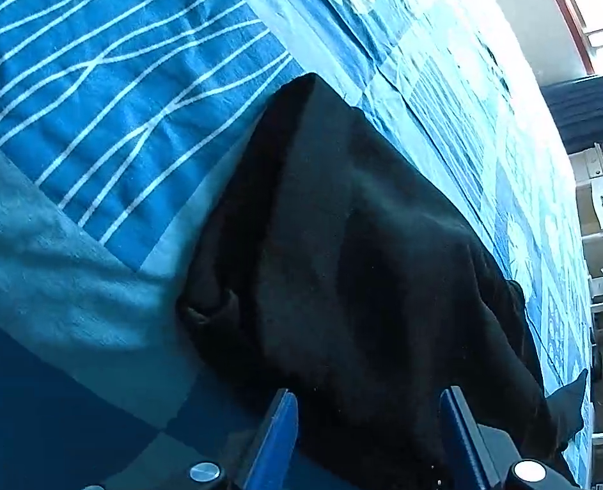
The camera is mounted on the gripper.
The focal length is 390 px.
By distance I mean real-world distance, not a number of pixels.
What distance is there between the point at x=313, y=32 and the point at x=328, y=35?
2.1 centimeters.
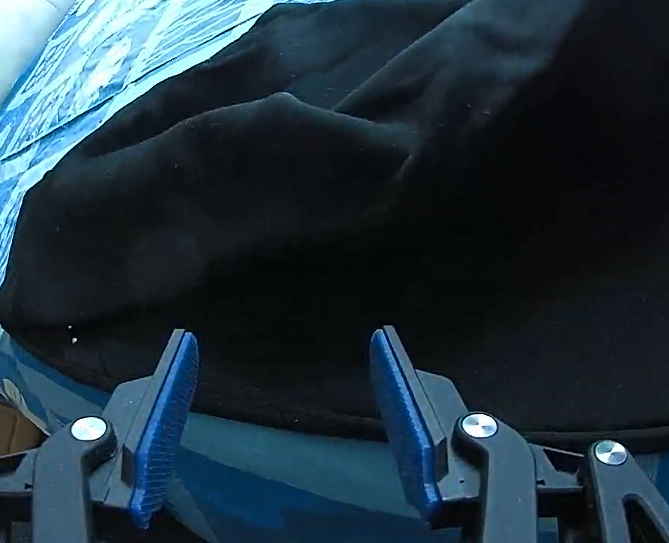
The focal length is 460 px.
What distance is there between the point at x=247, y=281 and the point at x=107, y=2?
89.8 centimeters.
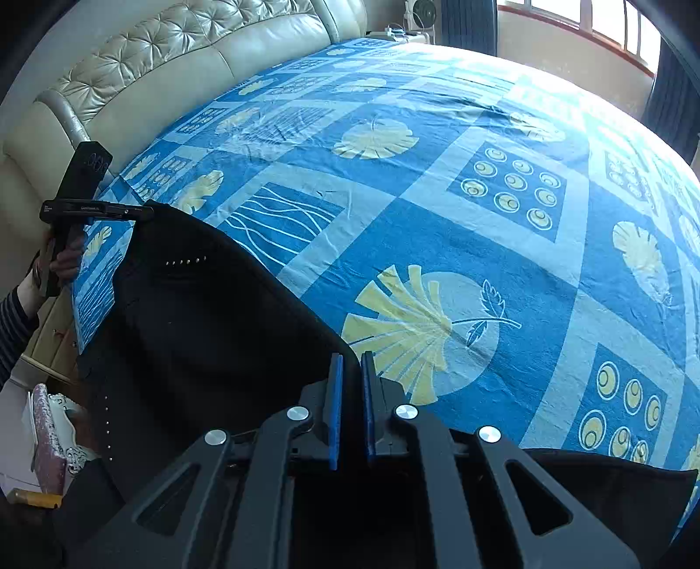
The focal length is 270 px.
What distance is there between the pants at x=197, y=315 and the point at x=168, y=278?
7.8 centimeters.
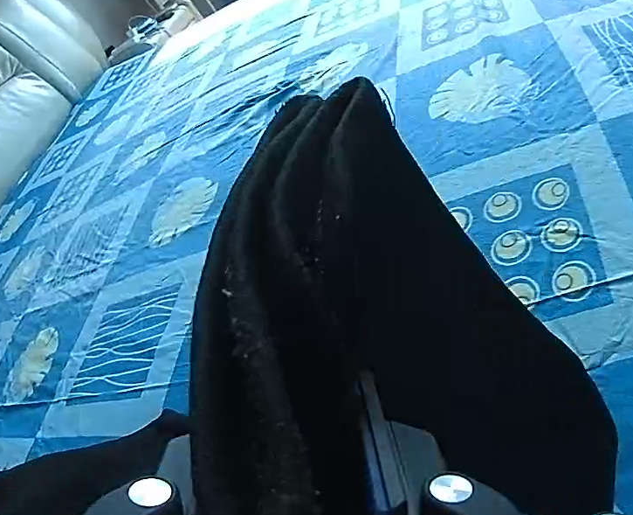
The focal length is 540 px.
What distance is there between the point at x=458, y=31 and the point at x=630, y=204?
43.0 centimeters.
